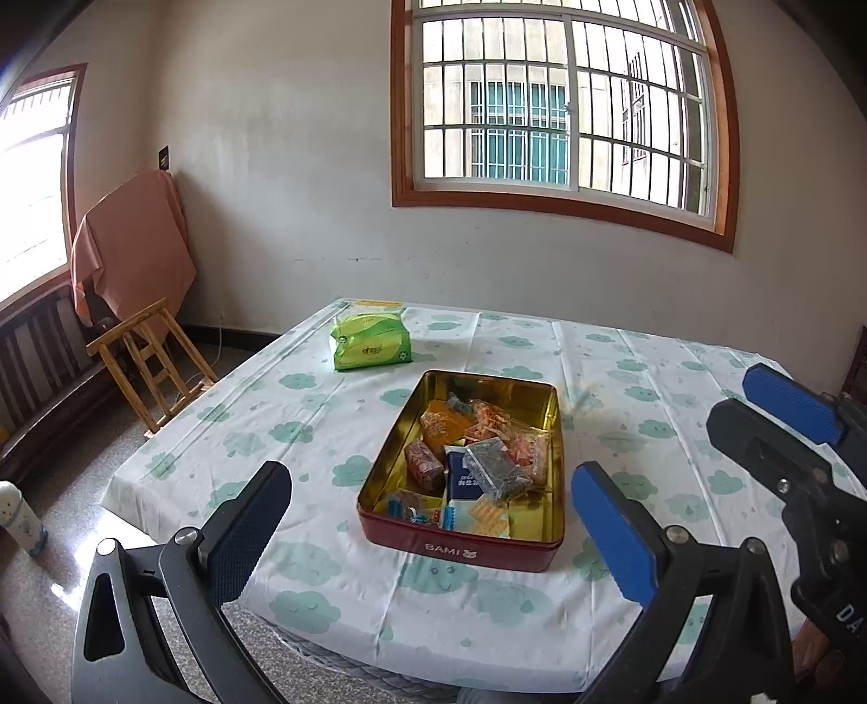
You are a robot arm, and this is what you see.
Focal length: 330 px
### Is it a mistake to try to cover the green tissue pack near [371, 343] with a cloth cut exactly to the outline of the dark grey packet near [496, 469]?
(a) yes
(b) no
a

### If I tell someone to run a cable straight from the camera to one object, which needs more cable, the green tissue pack near [371, 343] or the dark grey packet near [496, 469]?
(a) the dark grey packet
(b) the green tissue pack
b

### Centered and lined up on top of the dark grey packet near [496, 469], would the green tissue pack near [371, 343] extend past both ends of it?
(a) yes
(b) no
a

